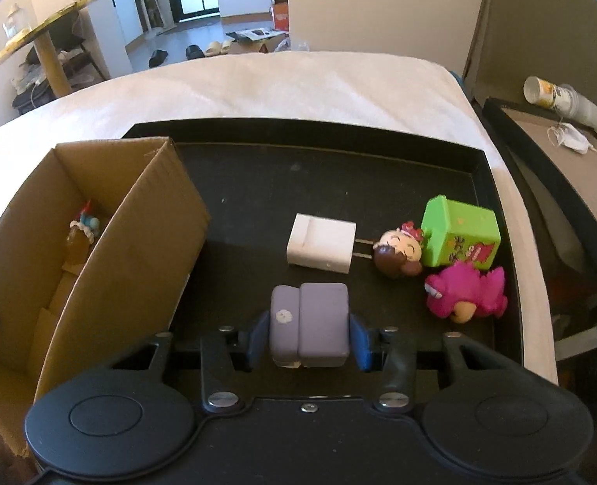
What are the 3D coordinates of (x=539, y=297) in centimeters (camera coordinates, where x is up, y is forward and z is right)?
(-4.2, 16.6, 18.7)

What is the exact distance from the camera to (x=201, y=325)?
181 millimetres

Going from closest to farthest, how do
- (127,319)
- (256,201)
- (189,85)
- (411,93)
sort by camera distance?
(127,319), (256,201), (411,93), (189,85)

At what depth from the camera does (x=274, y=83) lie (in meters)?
0.357

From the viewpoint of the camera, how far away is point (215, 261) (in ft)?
0.686

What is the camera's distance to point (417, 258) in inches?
6.94

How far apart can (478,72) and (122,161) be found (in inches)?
22.86

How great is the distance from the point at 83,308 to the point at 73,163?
162 mm

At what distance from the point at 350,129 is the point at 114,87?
1.646 ft

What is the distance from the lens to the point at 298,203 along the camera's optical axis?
0.235 metres

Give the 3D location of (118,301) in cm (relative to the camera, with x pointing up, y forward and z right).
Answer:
(-2.8, 11.8, -8.6)

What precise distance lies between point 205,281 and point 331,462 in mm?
177

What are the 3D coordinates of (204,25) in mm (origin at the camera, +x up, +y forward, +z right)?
(1899, 1922, -839)

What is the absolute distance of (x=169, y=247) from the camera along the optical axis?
15.4 cm

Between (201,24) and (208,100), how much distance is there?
2.498 meters

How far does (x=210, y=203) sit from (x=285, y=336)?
15.9 cm

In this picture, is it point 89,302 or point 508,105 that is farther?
point 508,105

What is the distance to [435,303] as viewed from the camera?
16.4 centimetres

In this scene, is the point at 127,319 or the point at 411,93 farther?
the point at 411,93

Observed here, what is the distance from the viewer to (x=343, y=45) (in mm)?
1097

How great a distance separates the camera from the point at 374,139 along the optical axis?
0.820ft

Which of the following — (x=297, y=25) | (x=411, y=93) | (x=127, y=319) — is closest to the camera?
(x=127, y=319)
